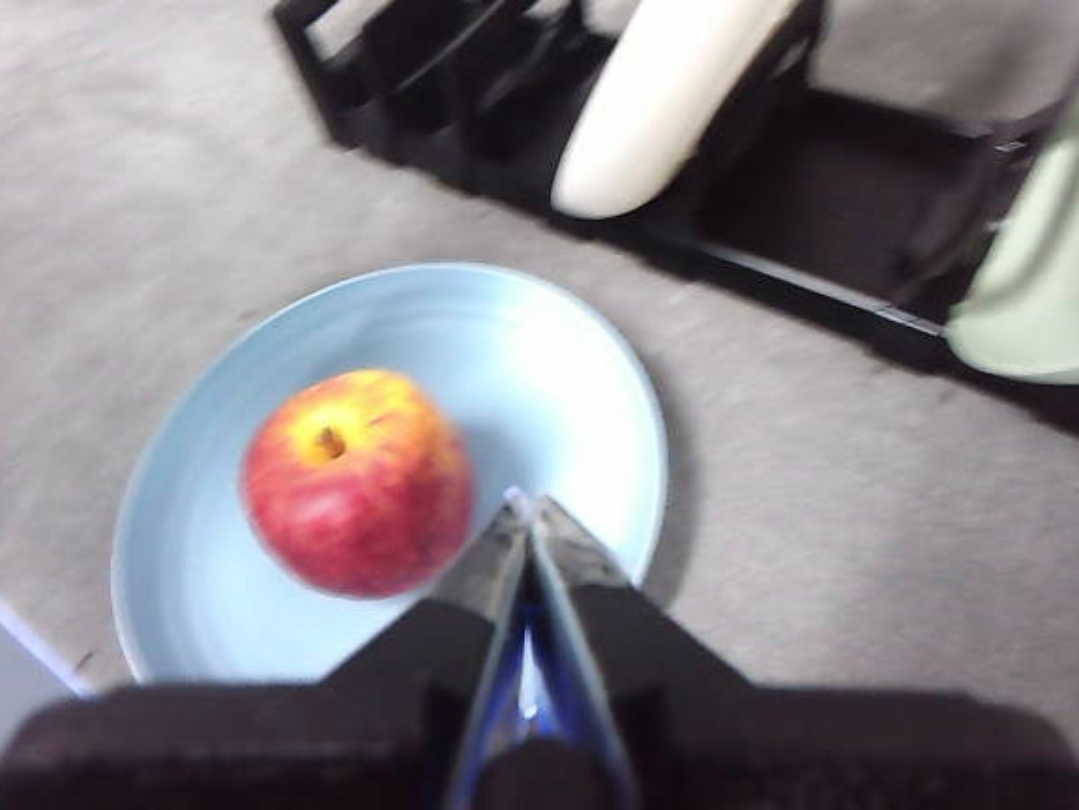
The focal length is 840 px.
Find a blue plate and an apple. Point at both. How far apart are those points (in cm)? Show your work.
Blue plate: at (549, 398), depth ≈ 33.3 cm
Apple: at (354, 473), depth ≈ 24.7 cm
Gap in the image plane ≈ 6.2 cm
Depth gap = 33.3 - 24.7 = 8.6 cm
Total distance = sqrt(gap in the image plane^2 + depth gap^2) = sqrt(6.2^2 + 8.6^2) = 10.6 cm
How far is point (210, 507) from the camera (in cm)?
33.0
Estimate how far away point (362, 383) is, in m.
0.273
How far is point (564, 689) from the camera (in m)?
0.095
